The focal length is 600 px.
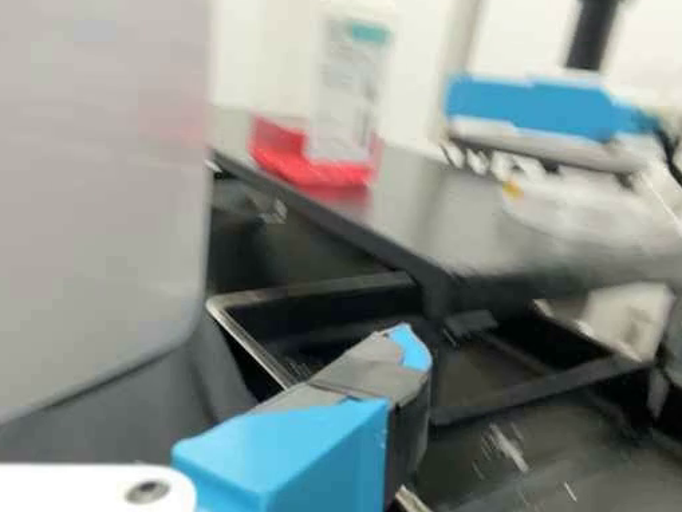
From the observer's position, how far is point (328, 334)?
513 mm

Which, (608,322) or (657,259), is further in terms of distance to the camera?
(608,322)

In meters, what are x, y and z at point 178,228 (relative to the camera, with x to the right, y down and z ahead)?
(-0.113, -0.019, 0.415)

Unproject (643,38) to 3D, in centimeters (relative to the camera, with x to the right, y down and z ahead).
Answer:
(47.9, -34.4, 98.8)

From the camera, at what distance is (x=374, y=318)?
21.49 inches

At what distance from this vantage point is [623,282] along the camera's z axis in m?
0.338

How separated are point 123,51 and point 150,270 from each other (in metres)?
0.139

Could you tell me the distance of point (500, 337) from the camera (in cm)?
56.2

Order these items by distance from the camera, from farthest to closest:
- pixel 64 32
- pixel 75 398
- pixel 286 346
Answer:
pixel 286 346 > pixel 75 398 > pixel 64 32

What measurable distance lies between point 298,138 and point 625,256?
7.98 inches

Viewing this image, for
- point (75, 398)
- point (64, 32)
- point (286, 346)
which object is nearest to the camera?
point (64, 32)

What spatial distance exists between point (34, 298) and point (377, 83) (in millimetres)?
244

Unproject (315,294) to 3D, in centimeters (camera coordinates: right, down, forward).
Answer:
(-2.1, 3.2, 49.7)

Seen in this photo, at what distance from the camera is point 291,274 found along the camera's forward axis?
0.652m

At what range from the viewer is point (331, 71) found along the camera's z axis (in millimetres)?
370

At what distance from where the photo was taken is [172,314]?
435 mm

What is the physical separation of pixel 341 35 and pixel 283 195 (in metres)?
0.100

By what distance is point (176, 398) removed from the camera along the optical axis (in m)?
0.391

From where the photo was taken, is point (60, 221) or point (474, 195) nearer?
point (60, 221)

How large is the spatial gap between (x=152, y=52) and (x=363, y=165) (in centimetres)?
14.8

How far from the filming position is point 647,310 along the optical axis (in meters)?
0.544

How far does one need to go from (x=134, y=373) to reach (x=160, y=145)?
0.160 metres

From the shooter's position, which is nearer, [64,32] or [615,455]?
[64,32]
